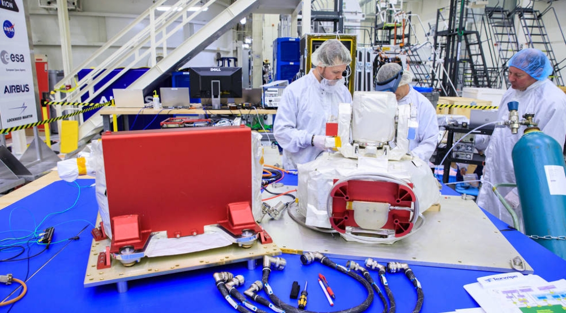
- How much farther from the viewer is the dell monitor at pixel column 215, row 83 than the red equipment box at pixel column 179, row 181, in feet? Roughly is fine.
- 9 ft
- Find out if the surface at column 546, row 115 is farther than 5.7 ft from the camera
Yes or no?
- Yes
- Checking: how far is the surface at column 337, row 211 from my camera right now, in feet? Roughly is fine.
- 5 ft
